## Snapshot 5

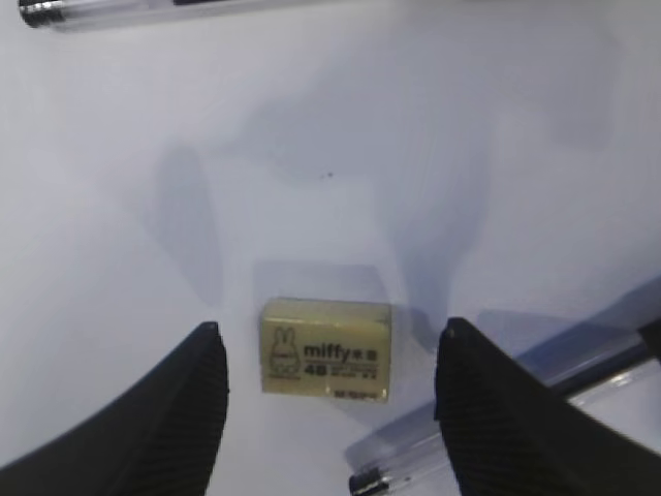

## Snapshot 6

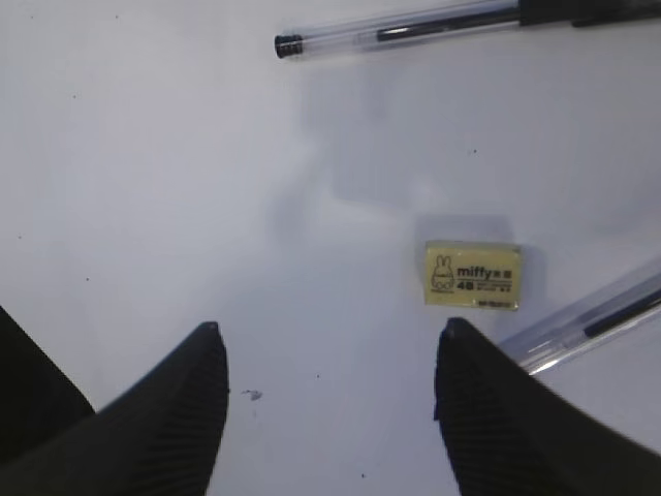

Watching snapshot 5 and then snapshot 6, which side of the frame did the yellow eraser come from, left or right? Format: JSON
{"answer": "left"}
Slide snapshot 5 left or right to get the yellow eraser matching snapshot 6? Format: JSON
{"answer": "right"}
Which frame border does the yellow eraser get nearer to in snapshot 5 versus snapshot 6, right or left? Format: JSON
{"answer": "left"}
